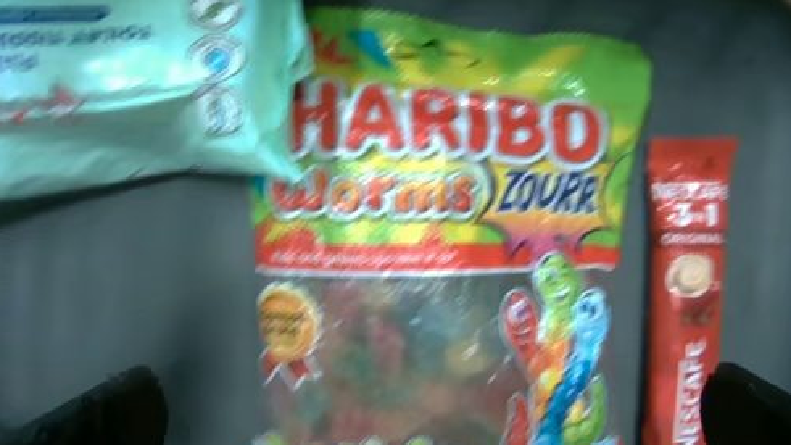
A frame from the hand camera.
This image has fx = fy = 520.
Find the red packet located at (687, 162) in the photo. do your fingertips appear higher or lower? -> The fingertips are lower in the photo.
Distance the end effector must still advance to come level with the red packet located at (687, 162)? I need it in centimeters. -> Approx. 12.0 centimeters.
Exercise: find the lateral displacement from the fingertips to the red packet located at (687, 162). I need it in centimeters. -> 9.8 centimeters right or so.
